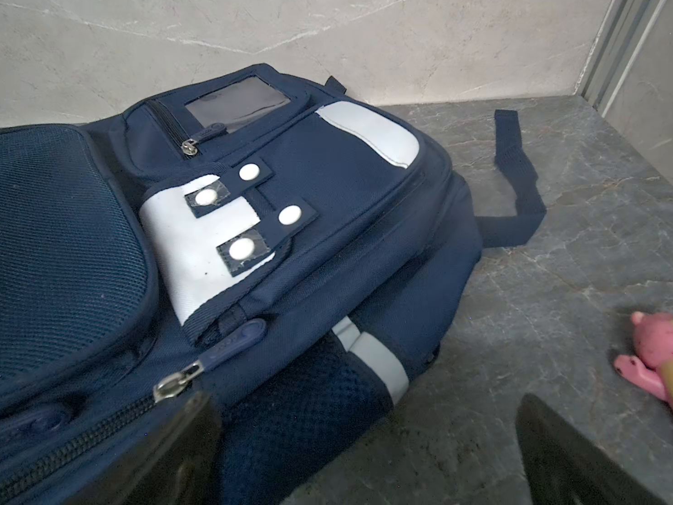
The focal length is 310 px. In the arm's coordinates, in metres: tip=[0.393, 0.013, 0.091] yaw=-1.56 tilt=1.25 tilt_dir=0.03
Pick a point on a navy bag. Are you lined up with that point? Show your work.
Navy bag: at (231, 244)
Going straight down, the gripper lands at: (371, 464)
Error right in the image ≈ -0.078 m
Error up in the image ≈ 0.091 m
Image right, in the arm's axes = (cos(yaw), sin(yaw)) = (cos(-1.56), sin(-1.56)) = (0.011, -1.000)
Image up, in the arm's axes = (-sin(yaw), cos(yaw)) = (1.000, 0.011)
Move = error right · image right + error up · image up = -0.078 · (0.011, -1.000) + 0.091 · (1.000, 0.011) = (0.090, 0.079) m
Target = tip + move = (0.393, 0.013) + (0.090, 0.079) = (0.483, 0.092) m
Distance to move = √(0.090² + 0.079²) = 0.120 m
Lined up (within 0.02 m)? 0.120 ≥ 0.02, so no
